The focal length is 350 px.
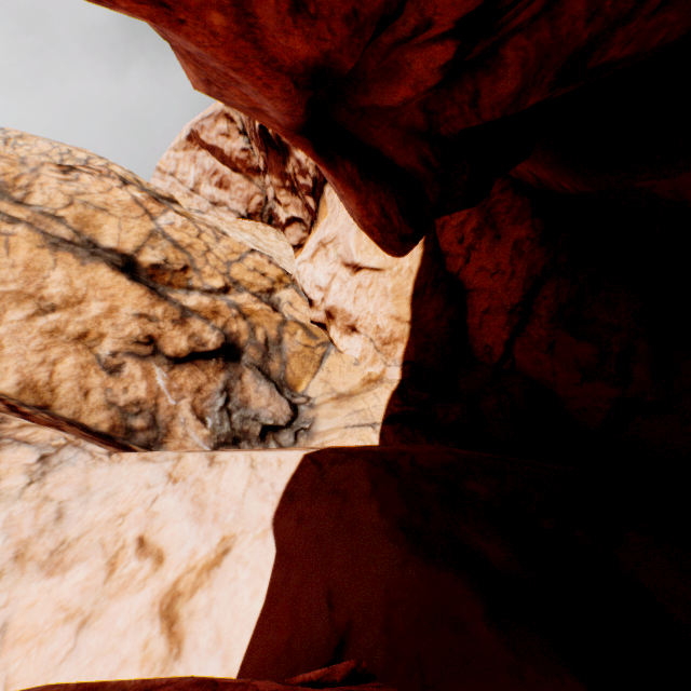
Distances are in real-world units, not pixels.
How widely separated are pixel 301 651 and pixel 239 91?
226 inches

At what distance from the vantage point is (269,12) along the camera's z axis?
7.33 feet

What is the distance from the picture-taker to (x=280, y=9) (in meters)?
2.21

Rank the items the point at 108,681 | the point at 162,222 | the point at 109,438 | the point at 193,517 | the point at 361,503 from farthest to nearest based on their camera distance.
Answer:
1. the point at 162,222
2. the point at 109,438
3. the point at 193,517
4. the point at 361,503
5. the point at 108,681

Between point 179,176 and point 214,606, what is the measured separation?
3841 centimetres

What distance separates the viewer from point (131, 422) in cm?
1143

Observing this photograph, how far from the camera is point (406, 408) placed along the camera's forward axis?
1351 centimetres

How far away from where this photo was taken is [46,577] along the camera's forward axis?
5270mm

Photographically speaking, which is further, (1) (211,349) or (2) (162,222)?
(2) (162,222)

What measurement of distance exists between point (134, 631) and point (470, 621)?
12.8 ft

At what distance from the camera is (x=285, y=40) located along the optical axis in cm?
248

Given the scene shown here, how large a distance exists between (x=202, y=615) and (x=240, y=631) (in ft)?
1.87

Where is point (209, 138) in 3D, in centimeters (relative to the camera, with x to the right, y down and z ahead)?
(-1129, -1723, 2880)

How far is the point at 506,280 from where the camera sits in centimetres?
1245

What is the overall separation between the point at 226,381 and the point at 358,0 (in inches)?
534

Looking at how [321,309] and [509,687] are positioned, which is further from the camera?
[321,309]

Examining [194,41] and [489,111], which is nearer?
[194,41]

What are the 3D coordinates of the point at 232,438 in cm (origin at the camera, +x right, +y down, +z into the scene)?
(-434, 359, 1329)

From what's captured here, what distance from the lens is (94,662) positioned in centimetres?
399

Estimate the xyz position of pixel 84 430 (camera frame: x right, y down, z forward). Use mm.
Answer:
(-7665, 2491, 10156)

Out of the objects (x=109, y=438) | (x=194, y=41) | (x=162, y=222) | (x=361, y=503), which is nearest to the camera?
(x=194, y=41)

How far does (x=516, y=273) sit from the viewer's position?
39.7ft

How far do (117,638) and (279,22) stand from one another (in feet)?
20.9
